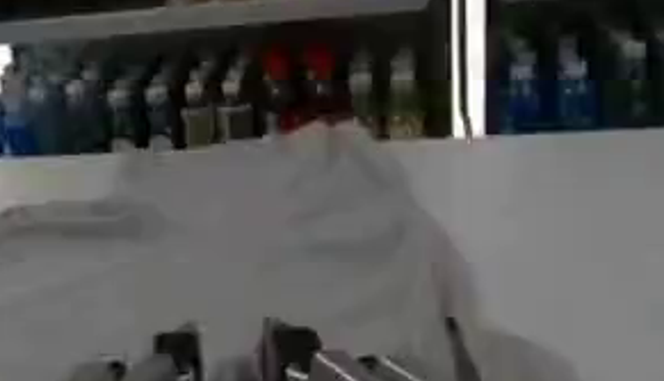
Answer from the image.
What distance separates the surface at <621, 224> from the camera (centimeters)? Maybe 41.1 centimeters.
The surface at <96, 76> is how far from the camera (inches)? Somewhere near 54.4 inches.
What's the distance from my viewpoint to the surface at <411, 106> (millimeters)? 1289 millimeters from the camera.
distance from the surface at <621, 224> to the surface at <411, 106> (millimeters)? About 892 millimeters.
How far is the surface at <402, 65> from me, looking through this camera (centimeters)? Somewhere near 132.2 centimeters.
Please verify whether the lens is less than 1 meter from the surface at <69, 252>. yes
